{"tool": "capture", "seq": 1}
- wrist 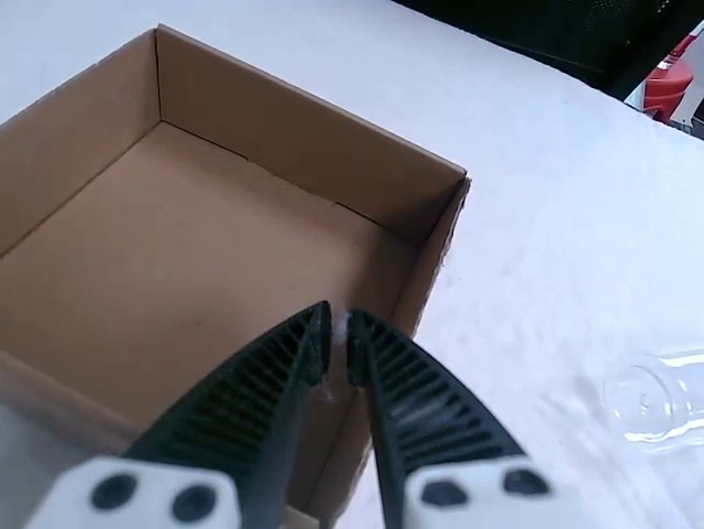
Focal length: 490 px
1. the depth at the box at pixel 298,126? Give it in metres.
0.238 metres
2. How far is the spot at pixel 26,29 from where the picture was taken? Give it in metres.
0.304 metres
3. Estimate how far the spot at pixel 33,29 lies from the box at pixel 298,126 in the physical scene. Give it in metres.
0.202 metres
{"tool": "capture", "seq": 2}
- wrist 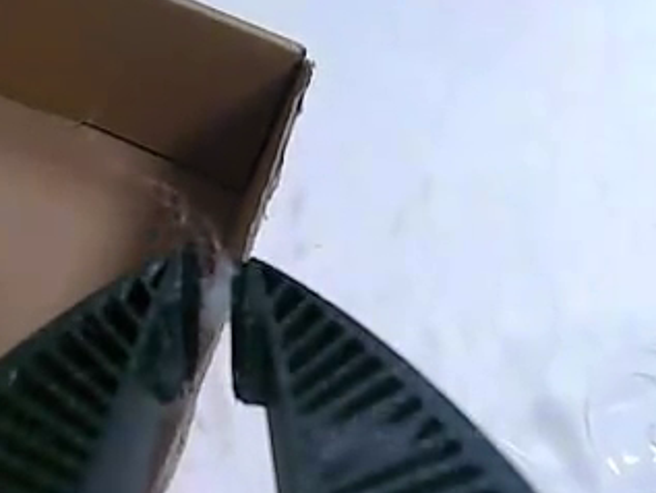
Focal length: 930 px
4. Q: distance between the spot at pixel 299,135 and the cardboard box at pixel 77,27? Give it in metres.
0.087 metres
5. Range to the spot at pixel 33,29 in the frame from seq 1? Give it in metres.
0.306 metres
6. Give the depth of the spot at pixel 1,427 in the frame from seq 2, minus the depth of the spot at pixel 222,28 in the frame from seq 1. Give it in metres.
-0.258 metres
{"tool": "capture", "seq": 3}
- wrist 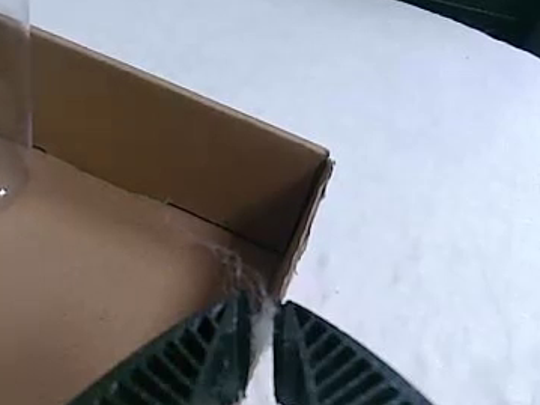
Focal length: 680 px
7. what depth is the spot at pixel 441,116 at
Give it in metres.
0.384 metres
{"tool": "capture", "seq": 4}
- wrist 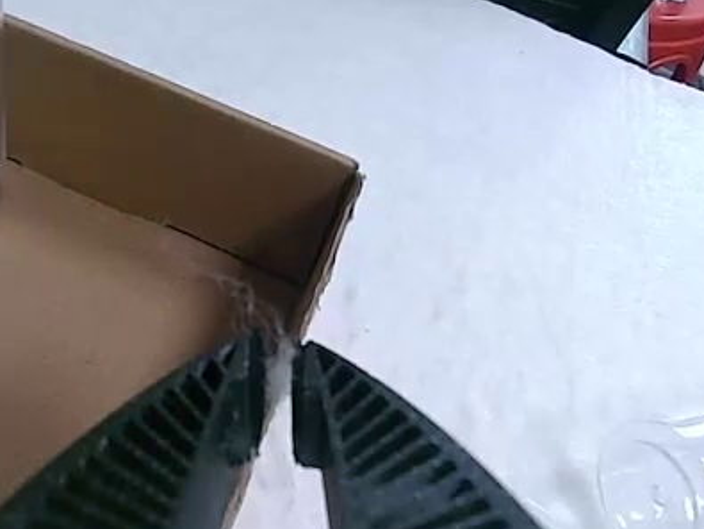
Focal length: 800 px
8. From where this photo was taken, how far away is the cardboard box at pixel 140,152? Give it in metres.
0.248 metres
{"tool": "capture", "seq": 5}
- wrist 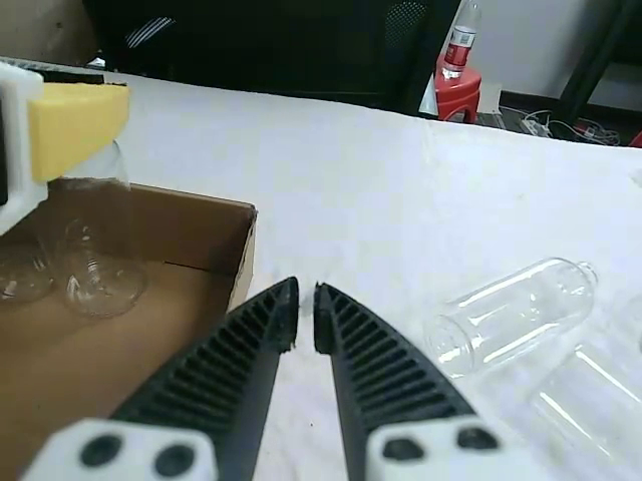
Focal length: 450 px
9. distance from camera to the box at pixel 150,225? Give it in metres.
0.250 metres
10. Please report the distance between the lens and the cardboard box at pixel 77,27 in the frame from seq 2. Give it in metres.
0.237 metres
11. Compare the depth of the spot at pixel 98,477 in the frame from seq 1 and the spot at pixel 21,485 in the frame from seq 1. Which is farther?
The spot at pixel 21,485 in the frame from seq 1
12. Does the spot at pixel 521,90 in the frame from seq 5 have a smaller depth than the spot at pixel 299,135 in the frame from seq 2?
No
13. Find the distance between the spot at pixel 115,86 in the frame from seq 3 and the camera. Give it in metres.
0.241 metres
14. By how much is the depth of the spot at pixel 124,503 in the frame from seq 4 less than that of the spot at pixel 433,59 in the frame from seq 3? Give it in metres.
0.331 metres
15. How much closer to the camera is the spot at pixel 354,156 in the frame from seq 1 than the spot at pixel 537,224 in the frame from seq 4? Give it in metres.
0.104 metres
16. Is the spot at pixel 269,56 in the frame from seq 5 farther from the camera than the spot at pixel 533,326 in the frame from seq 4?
Yes
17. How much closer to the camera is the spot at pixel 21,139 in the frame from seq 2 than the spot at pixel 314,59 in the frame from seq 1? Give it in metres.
0.106 metres
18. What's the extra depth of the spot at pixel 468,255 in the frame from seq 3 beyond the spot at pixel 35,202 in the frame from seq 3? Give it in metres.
0.042 metres
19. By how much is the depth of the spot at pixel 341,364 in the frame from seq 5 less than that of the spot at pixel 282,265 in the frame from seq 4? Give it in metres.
0.160 metres
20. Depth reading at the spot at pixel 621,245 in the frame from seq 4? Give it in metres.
0.346 metres
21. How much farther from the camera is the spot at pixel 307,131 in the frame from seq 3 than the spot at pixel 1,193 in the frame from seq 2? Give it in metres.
0.099 metres
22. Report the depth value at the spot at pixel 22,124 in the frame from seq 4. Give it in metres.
0.254 metres
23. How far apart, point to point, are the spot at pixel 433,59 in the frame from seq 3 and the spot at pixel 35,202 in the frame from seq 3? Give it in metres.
0.271 metres
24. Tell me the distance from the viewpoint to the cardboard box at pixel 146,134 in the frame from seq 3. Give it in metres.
0.251 metres
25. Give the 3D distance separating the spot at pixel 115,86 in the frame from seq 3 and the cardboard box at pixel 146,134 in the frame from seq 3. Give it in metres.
0.021 metres
